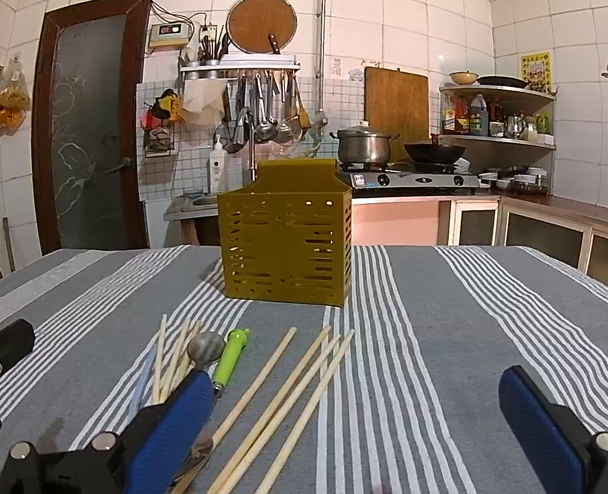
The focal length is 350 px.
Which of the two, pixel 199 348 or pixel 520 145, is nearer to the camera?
pixel 199 348

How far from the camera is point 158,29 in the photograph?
1.384 meters

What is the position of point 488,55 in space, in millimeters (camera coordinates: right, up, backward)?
(1277, 1431, -1981)

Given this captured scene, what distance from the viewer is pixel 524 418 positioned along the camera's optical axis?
75mm

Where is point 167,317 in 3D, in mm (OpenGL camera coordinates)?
(-161, -79, -377)

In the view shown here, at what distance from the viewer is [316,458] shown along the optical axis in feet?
0.593

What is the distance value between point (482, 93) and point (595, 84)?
740 millimetres

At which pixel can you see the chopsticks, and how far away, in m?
(297,426), 0.204 m

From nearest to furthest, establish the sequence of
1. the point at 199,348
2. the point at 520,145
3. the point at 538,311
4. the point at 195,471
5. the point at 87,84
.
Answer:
1. the point at 195,471
2. the point at 199,348
3. the point at 538,311
4. the point at 87,84
5. the point at 520,145

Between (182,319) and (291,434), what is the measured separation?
22.0 centimetres

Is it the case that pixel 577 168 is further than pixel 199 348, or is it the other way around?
pixel 577 168

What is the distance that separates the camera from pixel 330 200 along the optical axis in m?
0.373

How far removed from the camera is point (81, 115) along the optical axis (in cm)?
143.6

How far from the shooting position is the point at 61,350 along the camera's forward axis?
0.967 ft

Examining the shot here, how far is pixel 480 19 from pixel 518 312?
256.2cm

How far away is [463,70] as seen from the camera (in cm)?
195.8

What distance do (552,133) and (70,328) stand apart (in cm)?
235.8

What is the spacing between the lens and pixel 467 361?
0.261 m
